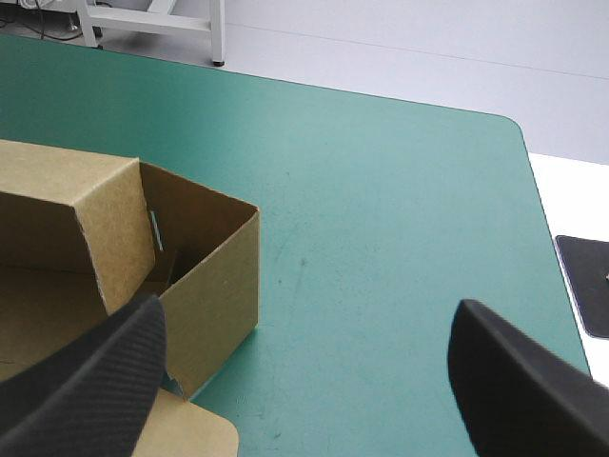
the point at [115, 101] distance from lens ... 69.2 centimetres
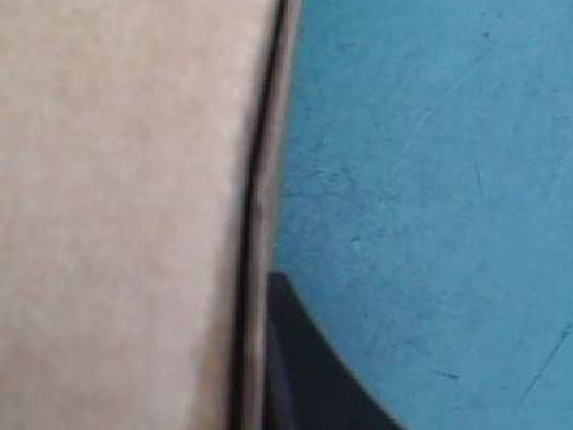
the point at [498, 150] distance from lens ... 28.0 centimetres
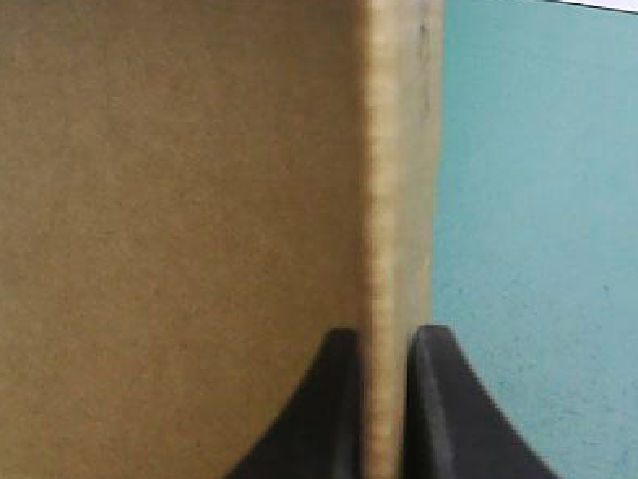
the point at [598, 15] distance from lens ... 55.1 centimetres
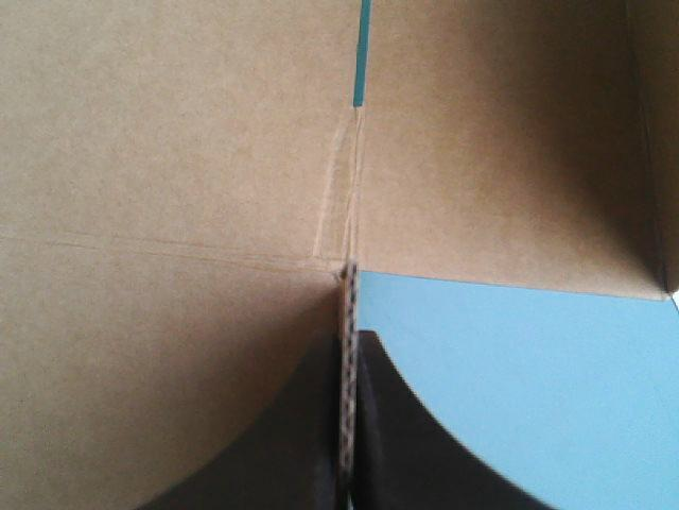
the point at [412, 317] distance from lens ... 29.3 centimetres
